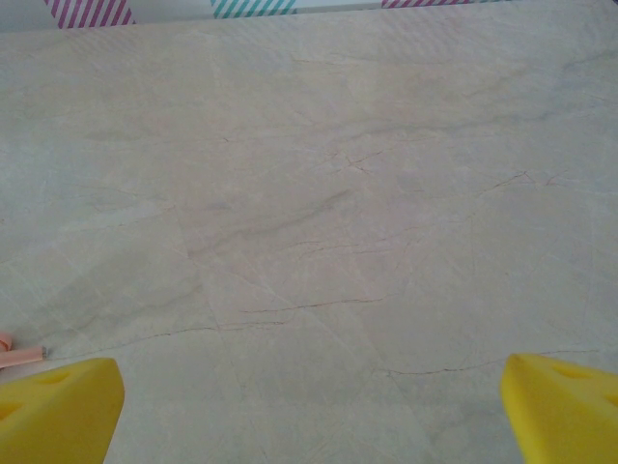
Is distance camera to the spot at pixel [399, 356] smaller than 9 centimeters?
Nope

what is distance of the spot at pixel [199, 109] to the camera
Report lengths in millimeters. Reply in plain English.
The camera sees the spot at pixel [199, 109] at a depth of 282 millimeters.

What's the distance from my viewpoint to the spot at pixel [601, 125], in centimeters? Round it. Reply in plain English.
The range from the camera to the spot at pixel [601, 125] is 24 centimeters.

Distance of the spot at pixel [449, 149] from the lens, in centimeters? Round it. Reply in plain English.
The spot at pixel [449, 149] sits 23 centimeters from the camera.

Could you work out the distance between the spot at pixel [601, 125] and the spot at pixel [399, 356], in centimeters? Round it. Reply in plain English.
The distance from the spot at pixel [601, 125] to the spot at pixel [399, 356] is 21 centimeters.

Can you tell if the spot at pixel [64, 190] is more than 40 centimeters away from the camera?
Nope

